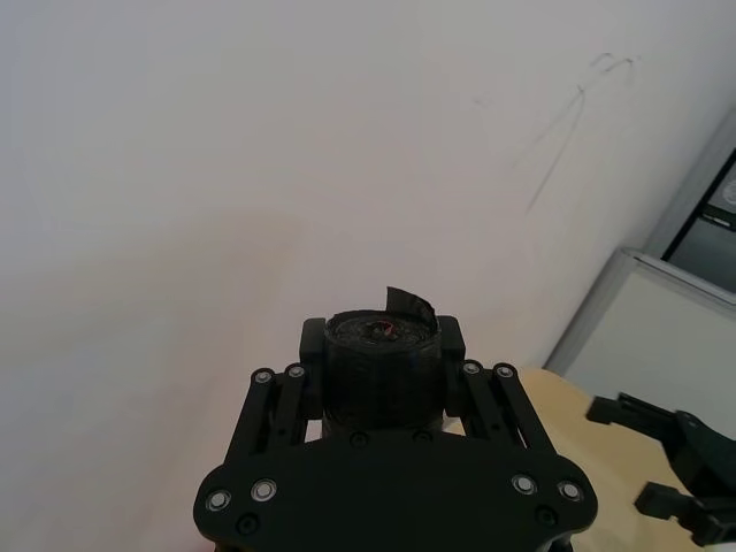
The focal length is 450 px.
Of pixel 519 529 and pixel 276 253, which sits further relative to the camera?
pixel 276 253

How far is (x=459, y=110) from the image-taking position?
260 millimetres

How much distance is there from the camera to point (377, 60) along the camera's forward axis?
0.197 metres

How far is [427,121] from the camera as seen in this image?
244 mm

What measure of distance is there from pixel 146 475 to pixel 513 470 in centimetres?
20.2

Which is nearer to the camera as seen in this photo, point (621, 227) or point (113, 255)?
point (113, 255)

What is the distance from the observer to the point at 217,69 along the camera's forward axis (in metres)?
0.152

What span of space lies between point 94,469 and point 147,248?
0.375 feet

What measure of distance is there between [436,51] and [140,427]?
230 mm

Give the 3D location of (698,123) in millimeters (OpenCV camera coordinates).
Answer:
(584, -271, 789)

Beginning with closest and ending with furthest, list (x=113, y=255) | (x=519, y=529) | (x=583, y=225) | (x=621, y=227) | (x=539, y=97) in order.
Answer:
1. (x=519, y=529)
2. (x=113, y=255)
3. (x=539, y=97)
4. (x=583, y=225)
5. (x=621, y=227)

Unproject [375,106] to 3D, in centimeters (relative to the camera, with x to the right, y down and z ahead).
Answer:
(0.4, -8.0, 21.1)

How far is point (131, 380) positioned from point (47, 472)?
0.050m

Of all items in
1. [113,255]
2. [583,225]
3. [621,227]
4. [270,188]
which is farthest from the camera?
[621,227]

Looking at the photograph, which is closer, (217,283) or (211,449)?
(217,283)

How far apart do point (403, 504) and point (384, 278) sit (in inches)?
8.04

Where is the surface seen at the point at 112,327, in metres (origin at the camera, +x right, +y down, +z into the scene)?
(-0.099, 0.019, 0.174)

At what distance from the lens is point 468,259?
0.387m

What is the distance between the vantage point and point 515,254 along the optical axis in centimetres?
46.7

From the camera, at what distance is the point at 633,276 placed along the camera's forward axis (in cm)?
86.2

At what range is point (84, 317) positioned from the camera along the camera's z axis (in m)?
0.164

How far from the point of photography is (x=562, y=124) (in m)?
0.378

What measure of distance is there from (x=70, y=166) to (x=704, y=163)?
1.218 metres
